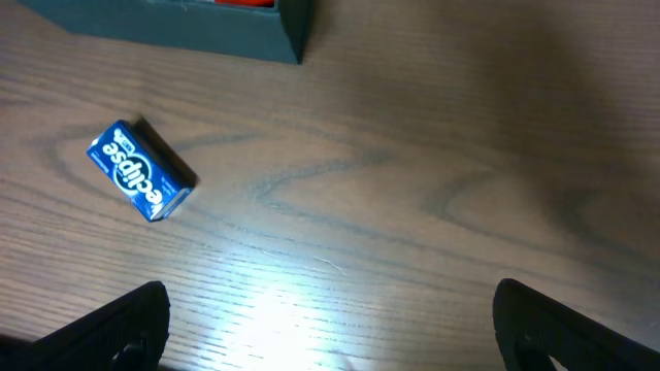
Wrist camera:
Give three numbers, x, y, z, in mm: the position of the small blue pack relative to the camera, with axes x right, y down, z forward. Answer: (-128, 2, 251)
